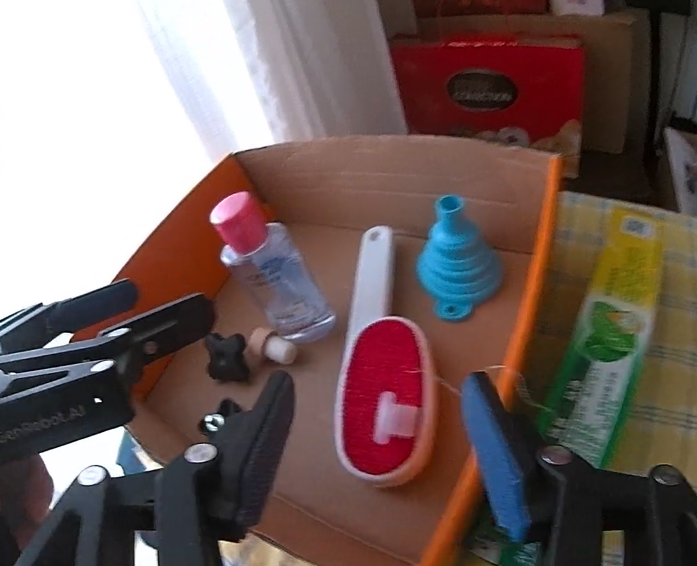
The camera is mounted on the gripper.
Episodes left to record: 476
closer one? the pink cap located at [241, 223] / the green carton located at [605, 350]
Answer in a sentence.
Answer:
The green carton is nearer.
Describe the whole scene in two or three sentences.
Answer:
An open cardboard box contains a clear bottle, a folding funnel, a brush with a white handle and some small knob-like parts. A long green and yellow carton lies beside it on a checked tablecloth, and a red box stands behind. Bright light comes in by a pale curtain on the left, and dark gripper parts fill the lower edge.
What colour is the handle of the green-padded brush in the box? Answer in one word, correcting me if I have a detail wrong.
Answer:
Red-padded
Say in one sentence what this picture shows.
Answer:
An open cardboard box with orange sides holds a few small household items, with black gripper fingers reaching in from the edges of the view.
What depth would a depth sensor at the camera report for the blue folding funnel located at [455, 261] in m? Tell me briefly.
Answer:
About 0.259 m from the camera.
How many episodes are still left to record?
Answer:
476 episodes
